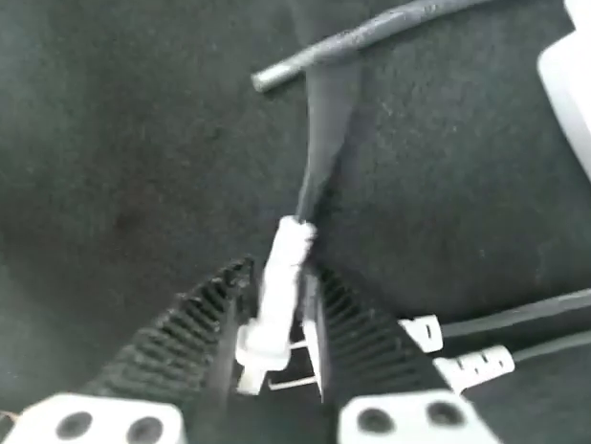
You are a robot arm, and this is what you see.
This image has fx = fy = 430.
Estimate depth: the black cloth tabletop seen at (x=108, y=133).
121 millimetres, roughly.
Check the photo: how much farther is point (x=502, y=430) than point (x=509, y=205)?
Estimated 28 millimetres.
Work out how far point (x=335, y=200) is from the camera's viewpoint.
Approximately 122 millimetres.
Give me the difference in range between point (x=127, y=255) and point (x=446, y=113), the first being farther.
I'd say 27 millimetres.
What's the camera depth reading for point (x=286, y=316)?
Its depth is about 123 millimetres.
